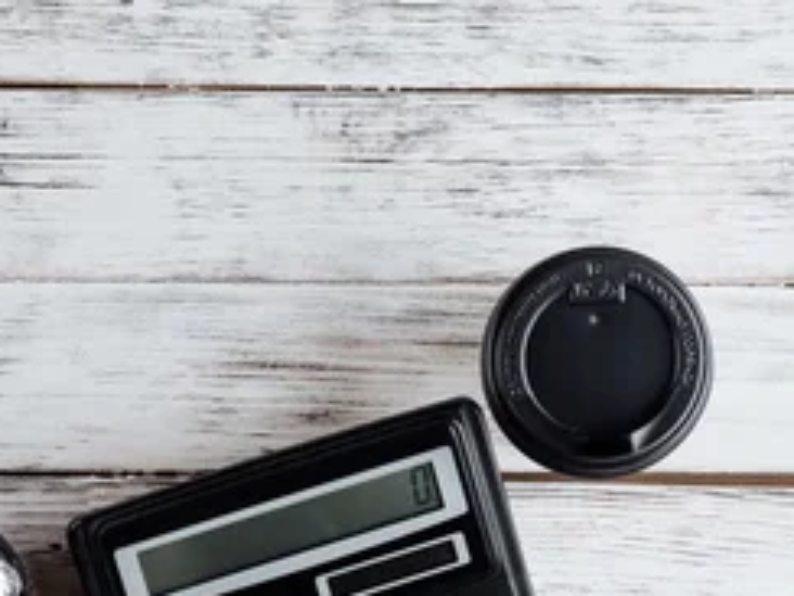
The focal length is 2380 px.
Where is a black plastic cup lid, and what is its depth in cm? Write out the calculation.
Position in the image: (597, 363)
Edges: (489, 405), (704, 320)
Size in the image = √((704 - 489)² + (405 - 320)²) = 231 px
Real size ≈ 8.9 cm
Depth = focal length × real size / size in the image = 2380 × 8.9 / 231 = 91.7 cm
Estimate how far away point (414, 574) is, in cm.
94.3
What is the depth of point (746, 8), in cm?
97.7
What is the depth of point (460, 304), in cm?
98.1
